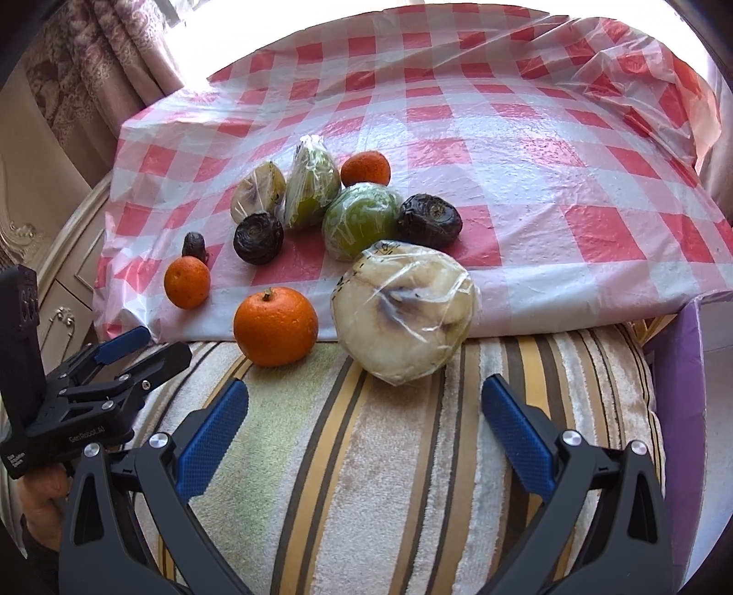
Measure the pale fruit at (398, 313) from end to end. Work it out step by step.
Physical span ≈ 6.0 cm
Edges: (358, 361), (448, 256)
Apparent span = sqrt((448 - 358)^2 + (361 - 256)^2) = 138 px
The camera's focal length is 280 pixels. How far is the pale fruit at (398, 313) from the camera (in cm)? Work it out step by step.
Depth = focal length * physical span / apparent span = 280 * 6.0 / 138 = 12.2 cm
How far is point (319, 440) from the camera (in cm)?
11.0
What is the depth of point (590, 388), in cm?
9.6
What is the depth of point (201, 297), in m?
0.192
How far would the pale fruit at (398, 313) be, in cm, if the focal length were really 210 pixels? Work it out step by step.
Depth = focal length * physical span / apparent span = 210 * 6.0 / 138 = 9.1 cm
